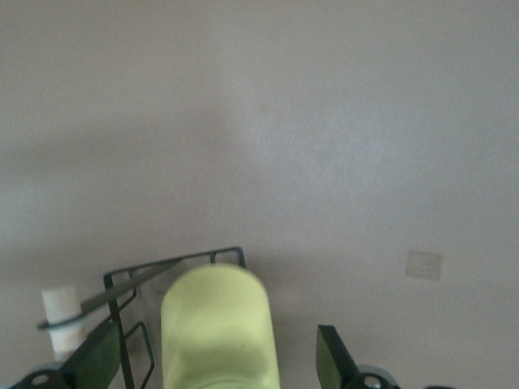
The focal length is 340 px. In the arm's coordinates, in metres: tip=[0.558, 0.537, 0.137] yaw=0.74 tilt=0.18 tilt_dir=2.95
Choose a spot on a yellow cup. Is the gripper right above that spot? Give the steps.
Yellow cup: at (219, 338)
Spot straight below the gripper: (223, 325)
Gap right in the picture: about -0.002 m
Gap up in the picture: about -0.005 m
Picture right, in the arm's axes = (cos(yaw), sin(yaw)) = (cos(0.74), sin(0.74)) = (0.738, 0.674)
Picture up, in the arm's axes = (-sin(yaw), cos(yaw)) = (-0.674, 0.738)
Move = gap right * picture right + gap up * picture up = -0.002 * (0.738, 0.674) + (-0.005) * (-0.674, 0.738) = (0.002, -0.005) m
Target = tip + move = (0.558, 0.537) + (0.002, -0.005) = (0.560, 0.532) m
Distance to move = sqrt(0.002^2 + (-0.005)^2) = 0.005 m
Lined up (within 0.02 m)? 0.005 < 0.02, so yes
